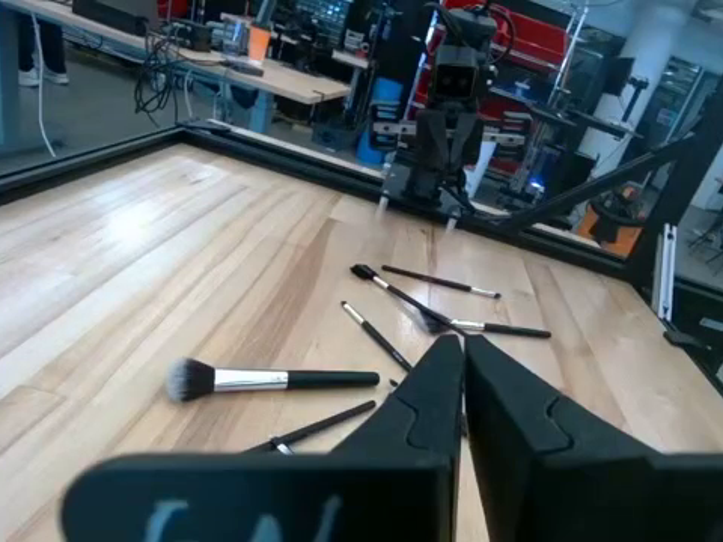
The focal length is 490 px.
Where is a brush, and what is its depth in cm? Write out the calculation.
Pixel: (196, 381)
Edges: (167, 380), (378, 380)
Size in pixels = 378 - 167 = 211 px
True size: about 13.9 cm
Depth = focal length * true size / size in pixels = 490 * 13.9 / 211 = 32.3 cm
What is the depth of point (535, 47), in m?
4.139
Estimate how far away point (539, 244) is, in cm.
76.4
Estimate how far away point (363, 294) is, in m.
0.480
